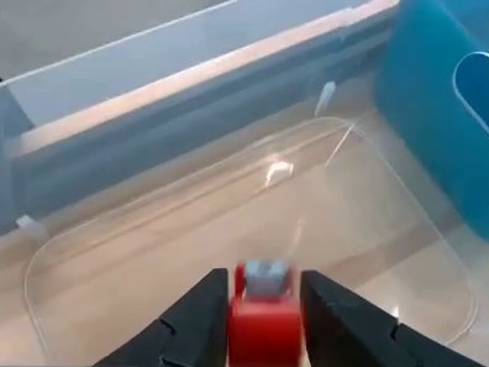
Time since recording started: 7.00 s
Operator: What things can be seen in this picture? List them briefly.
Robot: black gripper fingers, a red and grey object, a clear plastic container, a blue container
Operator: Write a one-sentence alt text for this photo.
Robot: A black gripper holds a small red and grey object over a clear plastic container, with a blue container off to the right.
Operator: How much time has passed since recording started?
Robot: 7.00 s
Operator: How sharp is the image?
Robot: Soft and somewhat blurry
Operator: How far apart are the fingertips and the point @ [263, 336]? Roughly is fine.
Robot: about 2 centimeters
